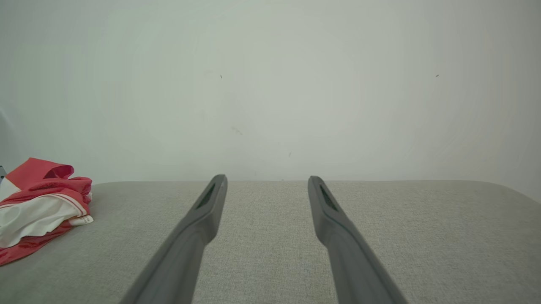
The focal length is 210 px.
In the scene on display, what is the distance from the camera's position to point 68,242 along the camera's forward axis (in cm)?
30.2

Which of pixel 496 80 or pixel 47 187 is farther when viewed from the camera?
pixel 496 80

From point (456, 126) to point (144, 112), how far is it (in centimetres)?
87.5

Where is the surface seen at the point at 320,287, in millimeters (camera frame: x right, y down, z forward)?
(52, 136, 206)

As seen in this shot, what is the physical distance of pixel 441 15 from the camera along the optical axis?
0.424m

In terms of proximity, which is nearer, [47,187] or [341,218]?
[341,218]

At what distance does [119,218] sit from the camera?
34.7 cm

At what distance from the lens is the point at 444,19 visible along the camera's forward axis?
1.399 ft

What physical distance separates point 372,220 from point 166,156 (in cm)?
64.2

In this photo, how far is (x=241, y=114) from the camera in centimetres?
59.8

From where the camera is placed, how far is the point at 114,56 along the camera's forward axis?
1.992 ft

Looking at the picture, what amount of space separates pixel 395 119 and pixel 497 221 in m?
0.308

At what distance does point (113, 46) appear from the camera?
0.598m

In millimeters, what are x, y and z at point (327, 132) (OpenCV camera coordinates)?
(162, -53, 571)

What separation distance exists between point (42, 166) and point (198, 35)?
0.445m

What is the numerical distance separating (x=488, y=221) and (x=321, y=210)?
0.350m

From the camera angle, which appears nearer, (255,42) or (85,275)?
(85,275)

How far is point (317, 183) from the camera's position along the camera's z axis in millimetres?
99

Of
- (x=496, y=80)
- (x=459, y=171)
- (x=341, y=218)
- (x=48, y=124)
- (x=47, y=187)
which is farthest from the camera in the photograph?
(x=48, y=124)

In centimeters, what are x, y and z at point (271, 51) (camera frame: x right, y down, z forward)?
(0.7, -25.2, 52.3)

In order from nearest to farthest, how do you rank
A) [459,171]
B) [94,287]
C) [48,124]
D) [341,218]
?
[341,218], [94,287], [459,171], [48,124]

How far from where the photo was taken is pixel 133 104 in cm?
65.4

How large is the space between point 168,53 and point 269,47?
28.5cm
